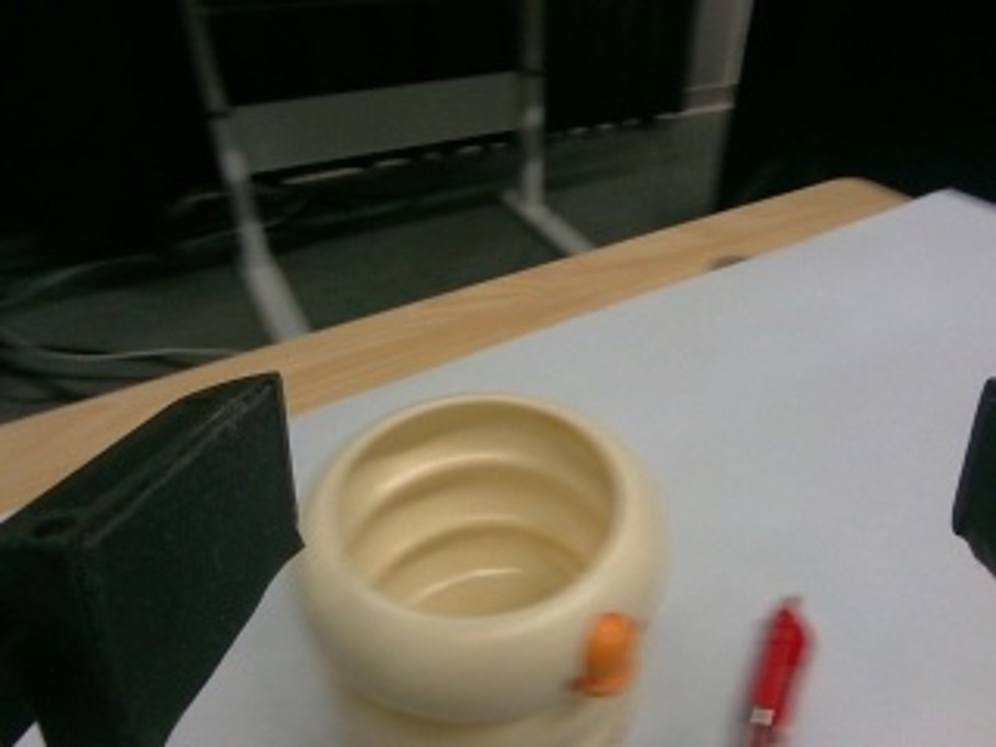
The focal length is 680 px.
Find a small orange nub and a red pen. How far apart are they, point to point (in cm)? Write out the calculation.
Small orange nub: at (611, 636), depth ≈ 16.0 cm
Red pen: at (782, 658), depth ≈ 24.4 cm
Gap across the image ≈ 8.0 cm
Depth gap = 24.4 - 16.0 = 8.4 cm
Distance = √(gap across the image² + depth gap²) = √(8.0² + 8.4²) = 11.6 cm
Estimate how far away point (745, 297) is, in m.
0.462
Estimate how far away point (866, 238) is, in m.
0.541
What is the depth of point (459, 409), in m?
0.219
